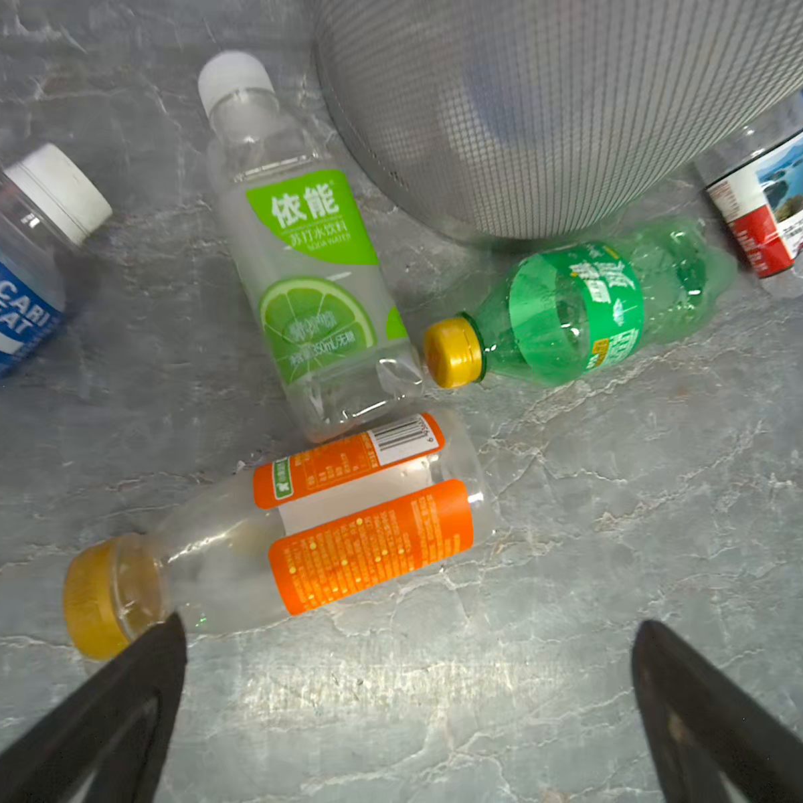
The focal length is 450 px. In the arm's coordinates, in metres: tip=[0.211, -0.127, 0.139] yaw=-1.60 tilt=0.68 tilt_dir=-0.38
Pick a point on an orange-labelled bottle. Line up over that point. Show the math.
Orange-labelled bottle: pixel (301, 528)
Spot straight below the gripper: (340, 577)
Gap right in the picture: about -0.014 m
Gap up in the picture: about 0.017 m
Picture right, in the arm's axes = (cos(yaw), sin(yaw)) = (cos(-1.60), sin(-1.60)) = (-0.029, -1.000)
Picture up, in the arm's axes = (-sin(yaw), cos(yaw)) = (1.000, -0.029)
Move = gap right * picture right + gap up * picture up = -0.014 * (-0.029, -1.000) + 0.017 * (1.000, -0.029) = (0.017, 0.014) m
Goal = tip + move = (0.211, -0.127) + (0.017, 0.014) = (0.228, -0.113) m
Distance to move = sqrt(0.017^2 + 0.014^2) = 0.022 m
Lined up before the move (within 0.02 m)? 0.022 >= 0.02, so no
